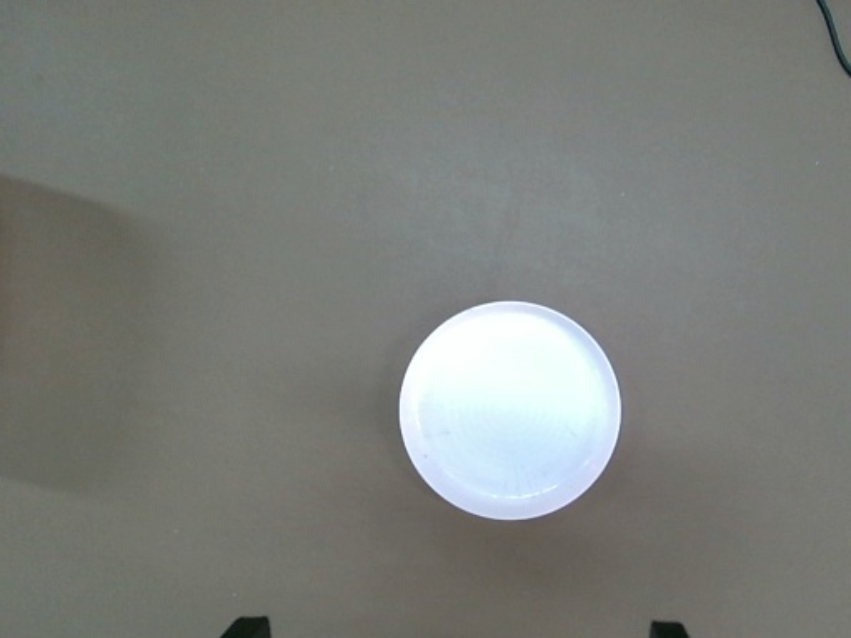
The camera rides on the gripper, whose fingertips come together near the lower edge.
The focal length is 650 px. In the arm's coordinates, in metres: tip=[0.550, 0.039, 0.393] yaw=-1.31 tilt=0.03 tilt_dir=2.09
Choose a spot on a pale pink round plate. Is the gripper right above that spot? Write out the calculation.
Pale pink round plate: at (508, 408)
Going straight down, the gripper lands at: (504, 417)
Error right in the image ≈ 0.003 m
Error up in the image ≈ 0.007 m
Image right, in the arm's axes = (cos(yaw), sin(yaw)) = (cos(-1.31), sin(-1.31)) = (0.258, -0.966)
Image up, in the arm's axes = (-sin(yaw), cos(yaw)) = (0.966, 0.258)
Move = error right × image right + error up × image up = 0.003 × (0.258, -0.966) + 0.007 × (0.966, 0.258) = (0.008, -0.001) m
Goal = tip + move = (0.550, 0.039) + (0.008, -0.001) = (0.558, 0.038) m
Distance to move = √(0.008² + (-0.001)²) = 0.008 m
Lined up (within 0.02 m)? 0.008 < 0.02, so yes
